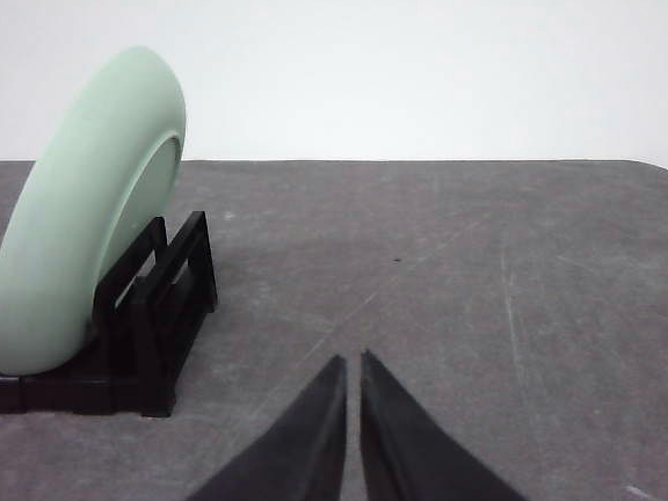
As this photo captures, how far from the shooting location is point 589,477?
0.858 ft

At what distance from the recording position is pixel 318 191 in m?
0.616

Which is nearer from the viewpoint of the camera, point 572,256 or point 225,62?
point 572,256

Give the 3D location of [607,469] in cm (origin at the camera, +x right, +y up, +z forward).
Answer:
(14.0, -11.2, 26.6)

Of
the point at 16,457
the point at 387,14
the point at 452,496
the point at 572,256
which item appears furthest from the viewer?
the point at 387,14

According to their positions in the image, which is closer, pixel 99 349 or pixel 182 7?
pixel 99 349

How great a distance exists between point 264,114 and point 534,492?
57.1 cm

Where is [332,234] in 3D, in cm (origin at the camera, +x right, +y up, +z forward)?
(-0.2, 1.5, 51.4)

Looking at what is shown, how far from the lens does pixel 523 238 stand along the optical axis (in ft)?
1.652

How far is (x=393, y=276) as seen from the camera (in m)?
0.441

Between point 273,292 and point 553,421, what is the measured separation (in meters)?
0.223

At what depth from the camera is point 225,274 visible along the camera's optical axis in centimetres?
44.8

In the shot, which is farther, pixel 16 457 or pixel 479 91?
pixel 479 91

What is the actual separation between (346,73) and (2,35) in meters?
0.430

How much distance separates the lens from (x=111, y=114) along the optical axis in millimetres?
239

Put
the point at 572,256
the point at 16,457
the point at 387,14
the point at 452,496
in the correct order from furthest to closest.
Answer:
the point at 387,14, the point at 572,256, the point at 16,457, the point at 452,496

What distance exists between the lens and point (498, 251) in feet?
1.572

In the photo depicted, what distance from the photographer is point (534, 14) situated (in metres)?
0.639

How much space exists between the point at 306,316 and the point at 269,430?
0.994 ft

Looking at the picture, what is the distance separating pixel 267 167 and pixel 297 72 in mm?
128

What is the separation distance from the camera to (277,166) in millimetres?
700

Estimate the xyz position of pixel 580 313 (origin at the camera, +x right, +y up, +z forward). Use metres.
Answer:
(0.185, -0.047, 0.389)

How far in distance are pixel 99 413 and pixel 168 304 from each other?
0.233 ft
